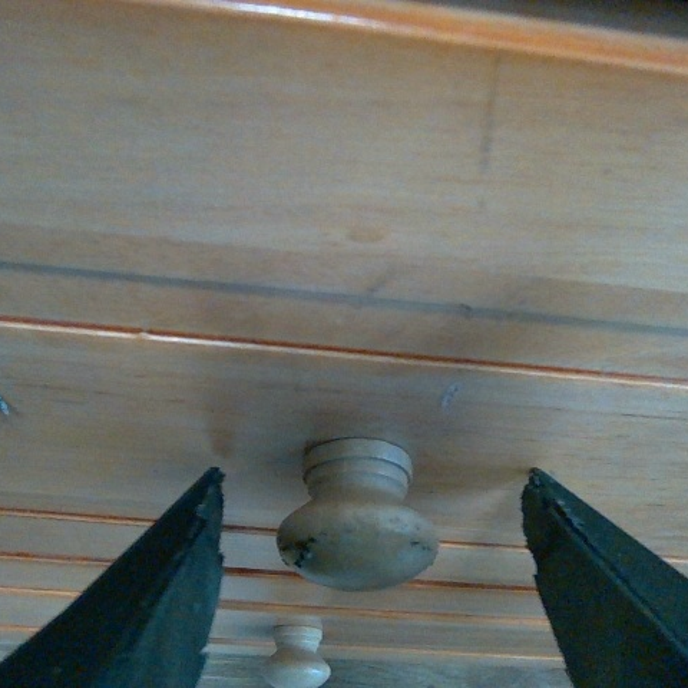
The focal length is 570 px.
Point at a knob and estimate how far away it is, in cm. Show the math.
Location: (357, 515)
Edges: (356, 437), (356, 591)
Size in the image = 591 - 437 = 154 px
Physical size: about 2.4 cm
Depth = focal length * physical size / size in the image = 570 * 2.4 / 154 = 8.9 cm
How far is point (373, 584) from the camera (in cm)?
8.8
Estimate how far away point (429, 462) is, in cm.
9.7
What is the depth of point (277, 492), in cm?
10.7
